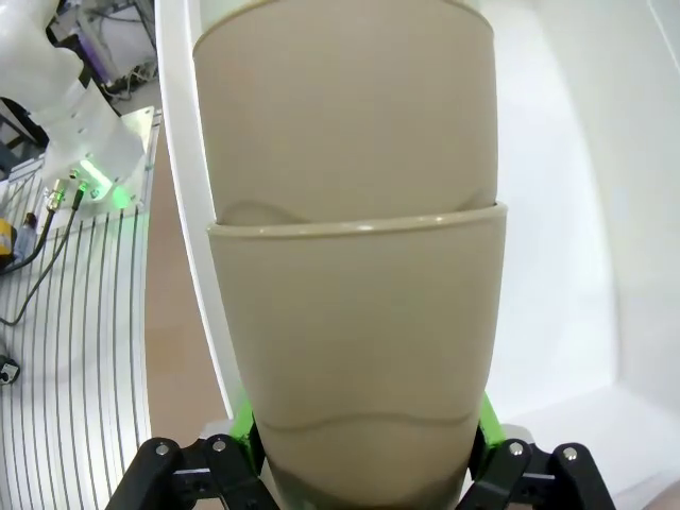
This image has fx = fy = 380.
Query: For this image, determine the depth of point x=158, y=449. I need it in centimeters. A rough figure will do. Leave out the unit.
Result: 8
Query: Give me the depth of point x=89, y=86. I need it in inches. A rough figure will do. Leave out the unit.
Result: 18
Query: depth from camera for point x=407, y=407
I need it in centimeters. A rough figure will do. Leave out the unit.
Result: 7
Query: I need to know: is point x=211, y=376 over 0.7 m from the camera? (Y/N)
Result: N
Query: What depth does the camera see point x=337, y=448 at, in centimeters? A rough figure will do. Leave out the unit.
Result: 8
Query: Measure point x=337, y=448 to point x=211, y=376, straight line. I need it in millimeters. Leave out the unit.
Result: 274
